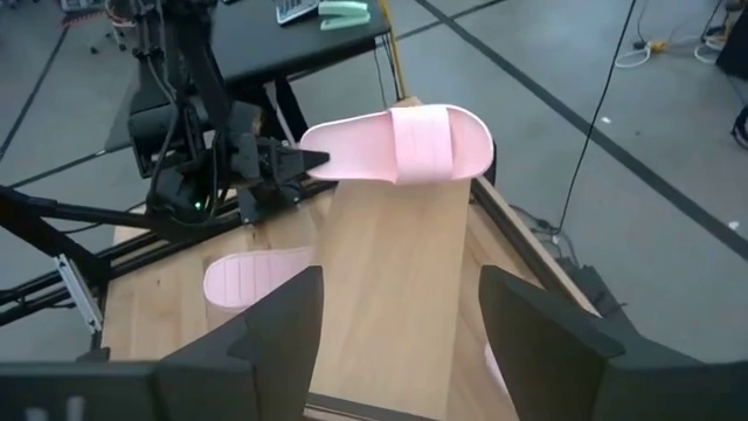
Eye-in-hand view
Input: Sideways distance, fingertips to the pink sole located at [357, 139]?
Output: Left: 2.9 cm.
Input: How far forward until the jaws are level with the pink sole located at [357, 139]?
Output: 41.4 cm.
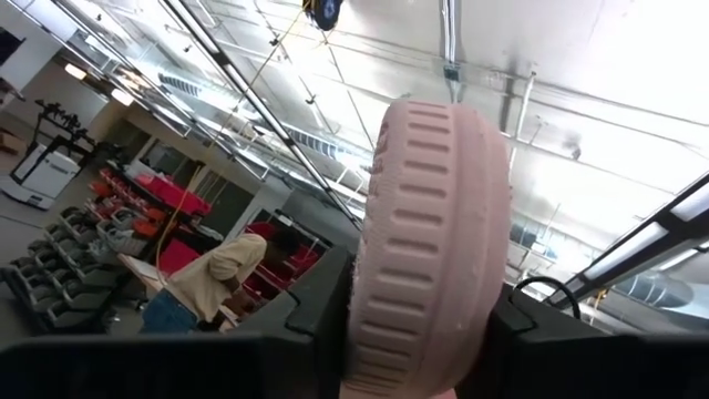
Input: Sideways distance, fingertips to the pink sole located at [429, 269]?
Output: Right: 0.3 cm.
